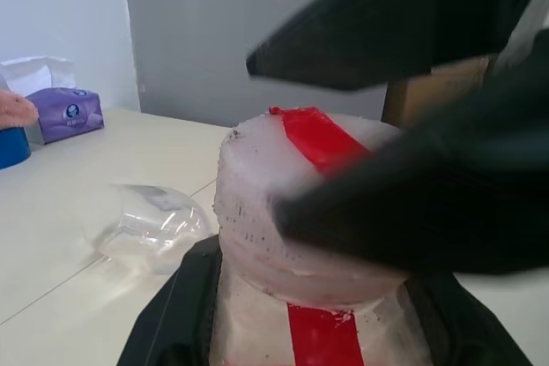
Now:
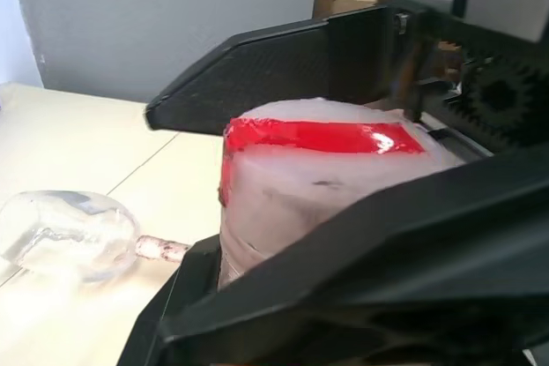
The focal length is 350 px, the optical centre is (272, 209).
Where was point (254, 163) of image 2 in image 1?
moved
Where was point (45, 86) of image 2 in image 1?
[142, 111]
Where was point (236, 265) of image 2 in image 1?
moved
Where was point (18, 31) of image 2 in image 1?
[127, 64]
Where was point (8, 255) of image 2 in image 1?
[93, 243]
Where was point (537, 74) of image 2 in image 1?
out of view
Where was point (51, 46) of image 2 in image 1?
[151, 77]
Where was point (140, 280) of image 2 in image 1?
hidden
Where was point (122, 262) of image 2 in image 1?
hidden
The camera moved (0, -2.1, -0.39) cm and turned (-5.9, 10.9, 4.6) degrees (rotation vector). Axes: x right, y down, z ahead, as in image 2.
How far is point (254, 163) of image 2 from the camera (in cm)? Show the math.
In image 1: it moved, so can't triangulate
Depth ≈ 5.8 cm
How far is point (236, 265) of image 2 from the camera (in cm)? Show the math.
In image 1: it moved, so can't triangulate
Depth ≈ 6.6 cm
